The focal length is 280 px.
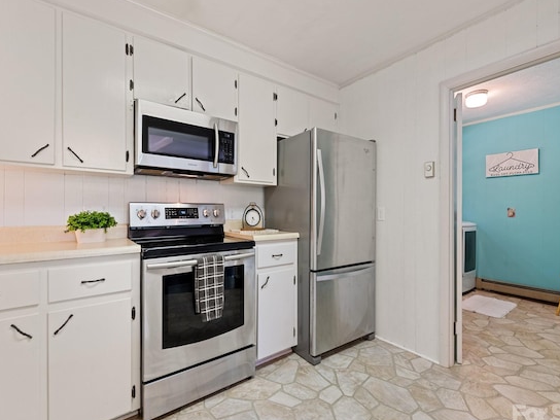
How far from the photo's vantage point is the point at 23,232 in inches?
70.3

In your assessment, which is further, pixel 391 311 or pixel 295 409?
pixel 391 311

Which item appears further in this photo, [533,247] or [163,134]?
[533,247]

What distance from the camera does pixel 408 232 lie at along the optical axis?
94.9 inches

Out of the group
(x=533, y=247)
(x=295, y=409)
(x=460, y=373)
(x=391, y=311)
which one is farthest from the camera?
(x=533, y=247)

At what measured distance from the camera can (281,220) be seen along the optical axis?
255 cm

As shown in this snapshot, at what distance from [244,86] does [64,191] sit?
1.53 meters

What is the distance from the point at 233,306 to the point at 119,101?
1.53 metres

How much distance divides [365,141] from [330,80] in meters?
0.86

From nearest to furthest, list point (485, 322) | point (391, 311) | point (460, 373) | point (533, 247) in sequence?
point (460, 373), point (391, 311), point (485, 322), point (533, 247)

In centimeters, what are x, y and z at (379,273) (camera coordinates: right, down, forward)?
(94, 60, 262)

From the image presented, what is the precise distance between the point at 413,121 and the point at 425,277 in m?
1.31

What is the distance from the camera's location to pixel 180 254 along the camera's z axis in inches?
66.7

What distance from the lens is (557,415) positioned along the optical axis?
1.58 m

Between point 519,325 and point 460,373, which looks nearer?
point 460,373

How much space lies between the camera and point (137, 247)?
1.60 m

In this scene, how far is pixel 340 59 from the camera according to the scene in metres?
2.55

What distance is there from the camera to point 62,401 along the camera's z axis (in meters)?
1.41

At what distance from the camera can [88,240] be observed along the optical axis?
1763 mm

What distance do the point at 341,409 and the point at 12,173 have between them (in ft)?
8.10

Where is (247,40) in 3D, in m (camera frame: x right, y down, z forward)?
(-0.25, -1.34, 2.30)

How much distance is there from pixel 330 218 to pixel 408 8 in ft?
5.05

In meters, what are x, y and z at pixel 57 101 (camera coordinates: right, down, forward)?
(-1.28, -0.62, 1.69)
